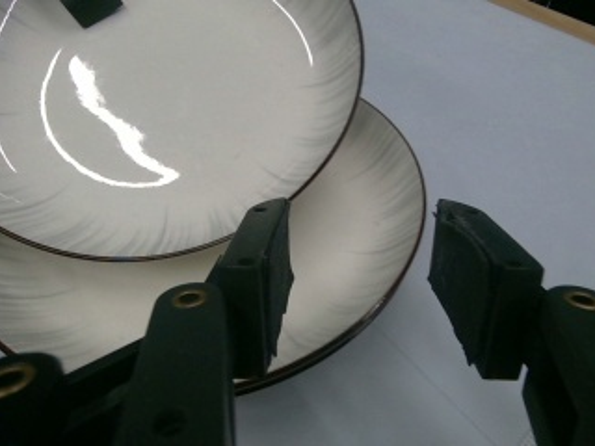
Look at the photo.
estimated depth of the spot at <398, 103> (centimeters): 27.6
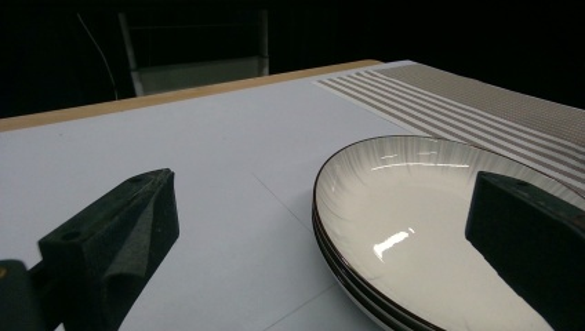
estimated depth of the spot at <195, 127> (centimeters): 36.3
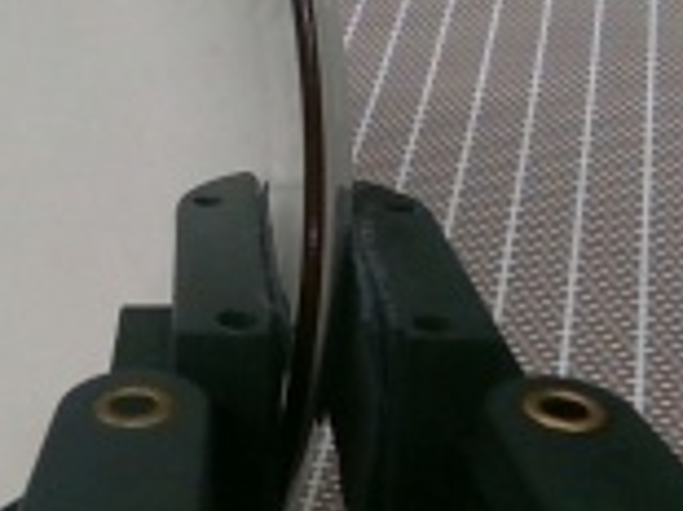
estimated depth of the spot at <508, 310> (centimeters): 18.7
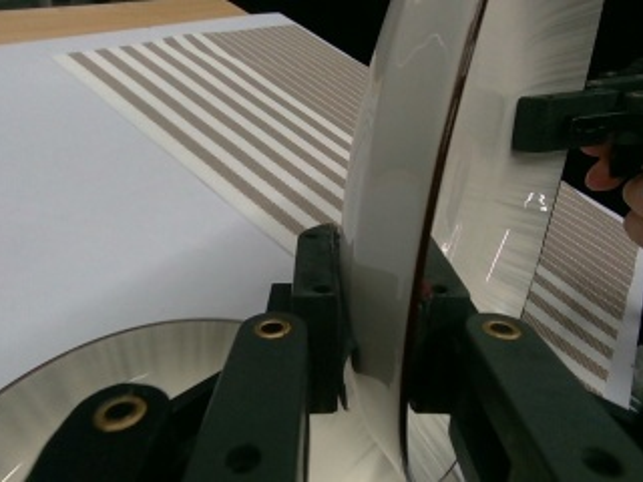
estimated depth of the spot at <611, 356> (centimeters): 29.0
